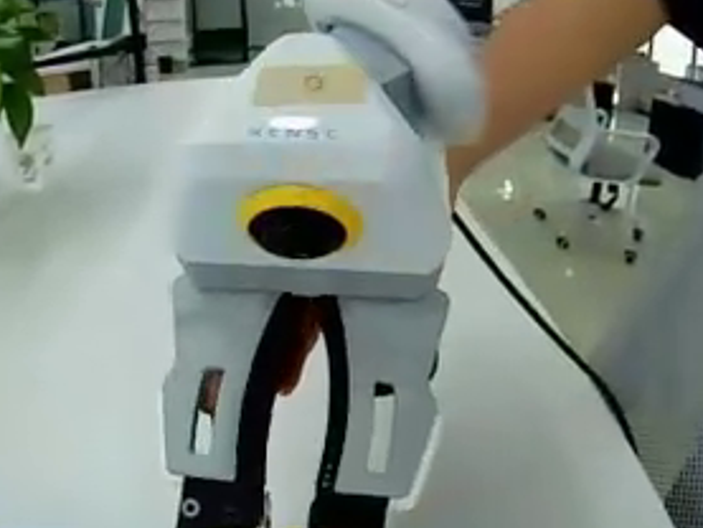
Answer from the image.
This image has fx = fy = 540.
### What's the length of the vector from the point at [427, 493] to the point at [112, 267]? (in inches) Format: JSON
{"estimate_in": 13.0}

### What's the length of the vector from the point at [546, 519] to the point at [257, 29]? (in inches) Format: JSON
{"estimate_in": 232.3}

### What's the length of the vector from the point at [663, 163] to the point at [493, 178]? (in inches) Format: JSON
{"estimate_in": 70.6}

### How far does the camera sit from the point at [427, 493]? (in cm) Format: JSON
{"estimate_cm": 24.4}

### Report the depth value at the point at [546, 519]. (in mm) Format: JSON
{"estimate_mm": 229}

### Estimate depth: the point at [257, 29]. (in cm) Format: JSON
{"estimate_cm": 538.0}

